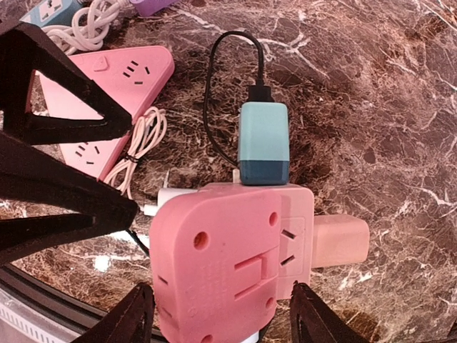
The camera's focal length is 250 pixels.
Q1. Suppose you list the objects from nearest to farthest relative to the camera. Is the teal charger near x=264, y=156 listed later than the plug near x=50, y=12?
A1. no

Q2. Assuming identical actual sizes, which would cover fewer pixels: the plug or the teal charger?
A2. the plug

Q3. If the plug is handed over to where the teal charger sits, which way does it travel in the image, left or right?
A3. right

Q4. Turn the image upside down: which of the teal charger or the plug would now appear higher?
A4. the teal charger

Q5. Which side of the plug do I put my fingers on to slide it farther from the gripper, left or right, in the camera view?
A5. right

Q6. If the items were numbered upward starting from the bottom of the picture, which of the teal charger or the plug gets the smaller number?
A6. the teal charger

